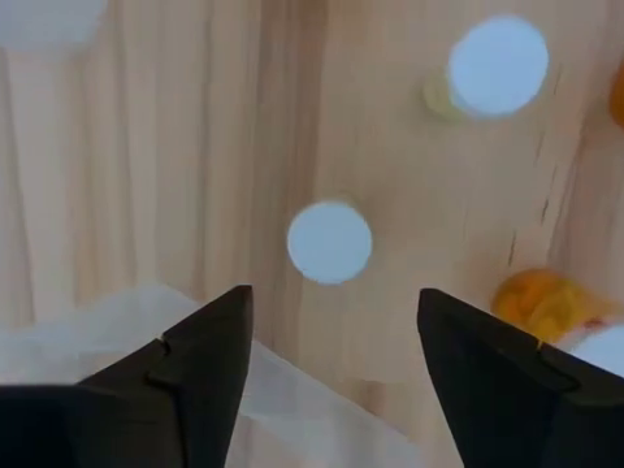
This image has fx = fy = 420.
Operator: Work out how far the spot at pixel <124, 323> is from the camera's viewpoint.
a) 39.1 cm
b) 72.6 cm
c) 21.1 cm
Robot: c
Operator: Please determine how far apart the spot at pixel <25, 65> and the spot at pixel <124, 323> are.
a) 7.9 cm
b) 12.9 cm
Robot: b
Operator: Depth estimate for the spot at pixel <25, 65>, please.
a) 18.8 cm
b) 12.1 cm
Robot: a
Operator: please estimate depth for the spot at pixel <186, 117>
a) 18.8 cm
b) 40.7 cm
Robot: a
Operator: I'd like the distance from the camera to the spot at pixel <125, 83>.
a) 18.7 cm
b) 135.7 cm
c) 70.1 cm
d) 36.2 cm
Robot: a
